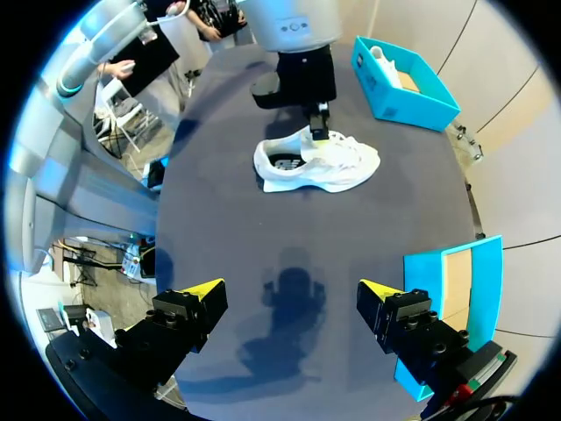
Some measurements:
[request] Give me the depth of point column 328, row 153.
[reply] 13.7 inches
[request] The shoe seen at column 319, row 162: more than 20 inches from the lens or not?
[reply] No
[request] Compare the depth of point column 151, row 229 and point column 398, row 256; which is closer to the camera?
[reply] Point column 398, row 256
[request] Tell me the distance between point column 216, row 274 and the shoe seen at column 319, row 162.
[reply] 13.0 inches
